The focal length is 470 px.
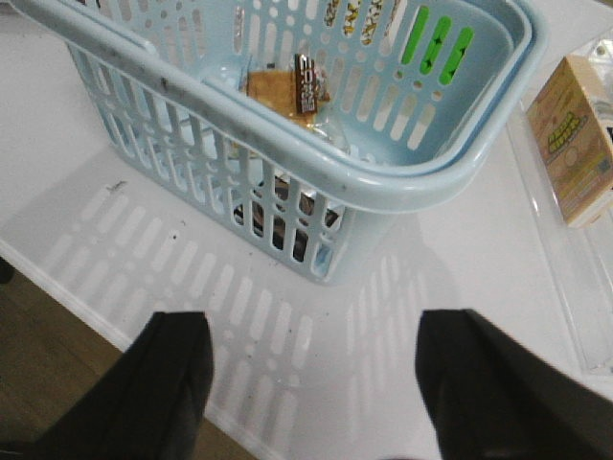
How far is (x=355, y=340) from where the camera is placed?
1.215 feet

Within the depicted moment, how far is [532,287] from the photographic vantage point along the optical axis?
0.417m

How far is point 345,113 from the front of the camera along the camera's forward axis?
46.8cm

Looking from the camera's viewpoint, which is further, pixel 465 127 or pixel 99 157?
pixel 99 157

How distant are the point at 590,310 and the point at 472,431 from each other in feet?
1.334

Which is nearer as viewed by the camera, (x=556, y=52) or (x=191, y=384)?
(x=191, y=384)

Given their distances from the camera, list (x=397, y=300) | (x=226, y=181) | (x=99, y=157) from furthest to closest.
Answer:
(x=99, y=157) → (x=397, y=300) → (x=226, y=181)

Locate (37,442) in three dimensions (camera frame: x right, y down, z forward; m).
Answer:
(-0.040, 0.034, 0.072)

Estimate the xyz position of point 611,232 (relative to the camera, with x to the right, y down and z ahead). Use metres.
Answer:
(0.299, 0.013, 0.462)

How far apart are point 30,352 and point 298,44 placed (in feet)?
3.222

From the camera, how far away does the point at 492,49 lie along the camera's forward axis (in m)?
0.344

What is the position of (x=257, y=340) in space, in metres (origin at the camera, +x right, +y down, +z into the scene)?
(-0.035, 0.093, 0.360)

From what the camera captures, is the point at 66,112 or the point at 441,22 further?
the point at 66,112

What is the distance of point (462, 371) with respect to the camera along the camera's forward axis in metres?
0.086

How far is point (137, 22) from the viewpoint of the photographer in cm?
39.3

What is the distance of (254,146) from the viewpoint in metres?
0.238

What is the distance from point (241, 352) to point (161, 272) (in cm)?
9.2

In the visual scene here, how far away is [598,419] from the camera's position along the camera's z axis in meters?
0.067

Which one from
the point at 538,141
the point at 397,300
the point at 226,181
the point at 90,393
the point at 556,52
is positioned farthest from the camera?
the point at 556,52

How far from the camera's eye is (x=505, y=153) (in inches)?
19.85

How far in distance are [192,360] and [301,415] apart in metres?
0.267

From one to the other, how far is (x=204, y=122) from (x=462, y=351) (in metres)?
0.191

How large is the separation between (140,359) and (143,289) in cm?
29.5
